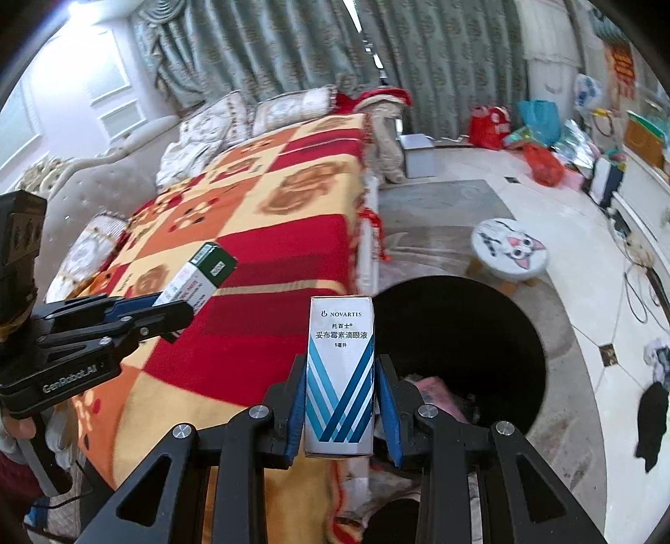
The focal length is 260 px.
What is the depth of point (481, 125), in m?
1.371
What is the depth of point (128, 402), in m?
0.231
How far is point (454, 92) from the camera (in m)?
1.363
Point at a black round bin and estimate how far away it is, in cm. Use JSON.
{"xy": [454, 329], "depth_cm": 27.0}
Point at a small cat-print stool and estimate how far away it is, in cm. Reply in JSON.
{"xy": [503, 248], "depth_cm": 64.7}
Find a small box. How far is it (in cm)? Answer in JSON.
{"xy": [340, 344], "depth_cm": 10.8}
